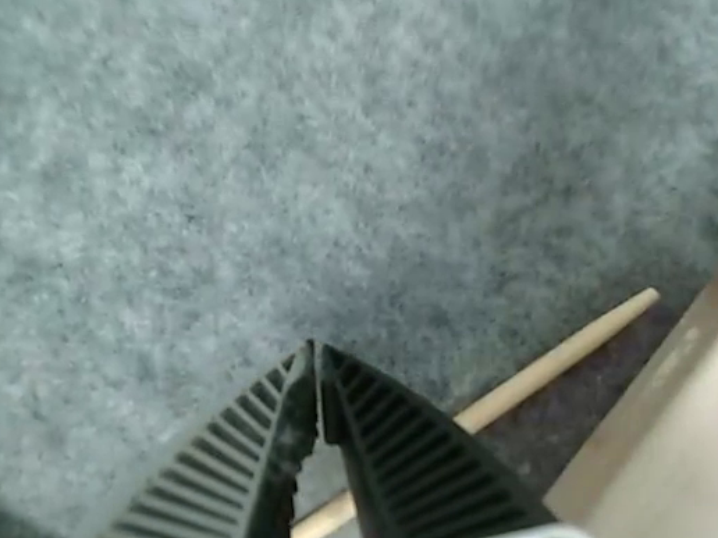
The chopstick near (551, 364) is how far from the camera? (Unit: centimetres) Tell me briefly. Close to 14.5 cm.
Pixel (526, 125) is how far from the camera? (Unit: centimetres) Tell me briefly. Close to 14.4 cm.
Pixel (637, 150) is how far from the camera? (Unit: centimetres) Tell me briefly. Close to 14.8 cm.
Pixel (507, 68) is how far from the camera? (Unit: centimetres) Tell me briefly. Close to 14.2 cm.
Pixel (443, 66) is how far from the camera? (Unit: centimetres) Tell me briefly. Close to 13.9 cm.
Pixel (692, 117) is how far from the camera? (Unit: centimetres) Tell me briefly. Close to 15.0 cm.
How far from the camera would you say pixel (274, 231) is? (Unit: centimetres) Answer in a sentence. I'd say 13.7 cm.
Tell me the distance from the camera to pixel (622, 27). (Unit: centimetres) Tell me briefly. Maybe 14.5 cm.
